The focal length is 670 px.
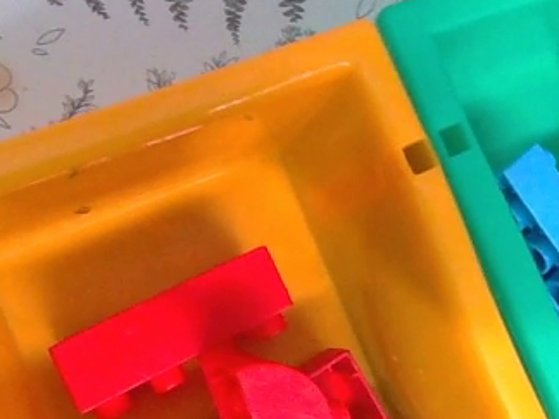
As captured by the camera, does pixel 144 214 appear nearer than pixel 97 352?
No

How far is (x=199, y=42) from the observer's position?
0.753ft

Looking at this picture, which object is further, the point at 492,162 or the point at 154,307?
the point at 492,162

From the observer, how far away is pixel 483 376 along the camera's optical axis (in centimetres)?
15.2

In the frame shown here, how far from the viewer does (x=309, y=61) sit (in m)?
0.15

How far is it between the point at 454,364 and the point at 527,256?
3.2 centimetres

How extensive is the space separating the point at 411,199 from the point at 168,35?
0.11 m

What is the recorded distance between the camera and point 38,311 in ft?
0.66

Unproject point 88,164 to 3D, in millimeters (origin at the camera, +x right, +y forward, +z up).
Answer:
(-39, 138, 9)

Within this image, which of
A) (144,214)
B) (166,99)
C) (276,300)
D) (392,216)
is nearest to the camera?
(166,99)

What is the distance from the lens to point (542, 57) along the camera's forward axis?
254 millimetres

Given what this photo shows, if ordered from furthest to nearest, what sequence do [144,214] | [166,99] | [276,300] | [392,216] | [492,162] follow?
[492,162], [144,214], [276,300], [392,216], [166,99]

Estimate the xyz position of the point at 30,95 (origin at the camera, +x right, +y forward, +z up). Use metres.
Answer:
(-0.078, 0.214, 0.035)

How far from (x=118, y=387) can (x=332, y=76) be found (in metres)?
0.10

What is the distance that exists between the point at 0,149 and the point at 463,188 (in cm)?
10.0

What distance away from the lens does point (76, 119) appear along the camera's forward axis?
13.8 cm

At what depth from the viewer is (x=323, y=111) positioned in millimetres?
176

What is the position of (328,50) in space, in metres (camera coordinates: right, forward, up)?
(0.011, 0.154, 0.036)

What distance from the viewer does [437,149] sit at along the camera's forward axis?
0.510 feet

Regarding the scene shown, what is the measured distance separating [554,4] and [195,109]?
104 millimetres

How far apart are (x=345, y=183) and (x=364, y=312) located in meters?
0.04

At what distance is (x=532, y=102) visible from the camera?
0.25 metres

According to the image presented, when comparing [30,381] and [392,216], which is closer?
[392,216]
